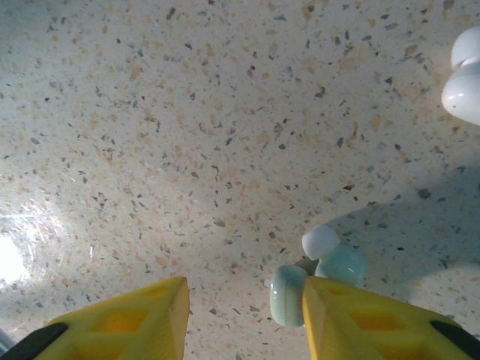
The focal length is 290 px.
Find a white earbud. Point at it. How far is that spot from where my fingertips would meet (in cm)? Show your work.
Where the fingertips would meet: at (245, 292), depth ≈ 9.3 cm
White earbud: at (460, 95), depth ≈ 7.5 cm
Forward = object depth - fingertip depth = 7.5 - 9.3 = -1.8 cm
Right of the fingertips ≈ 5.5 cm
Down from the fingertips ≈ -5.7 cm
Straight-line distance = sqrt(forward^2 + right^2 + down^2) = sqrt((-1.8)^2 + 5.5^2 + (-5.7)^2) = 8.1 cm
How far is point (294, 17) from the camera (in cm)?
9.2
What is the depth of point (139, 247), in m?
0.12
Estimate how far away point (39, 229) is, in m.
0.14
